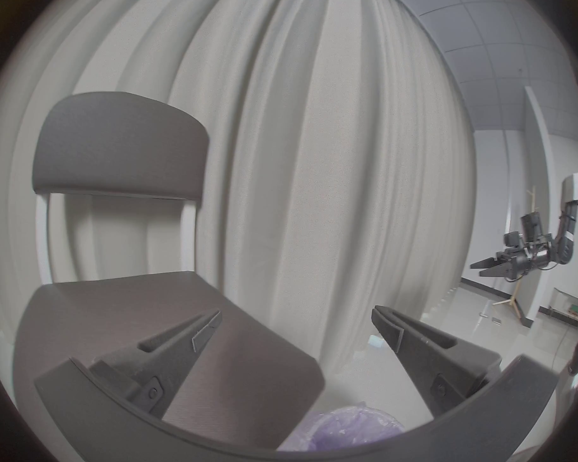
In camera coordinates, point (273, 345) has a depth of 0.191 metres.
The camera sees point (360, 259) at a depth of 0.426 metres.
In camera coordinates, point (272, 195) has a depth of 0.319 metres.
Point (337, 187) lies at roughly 0.365 metres from the camera.
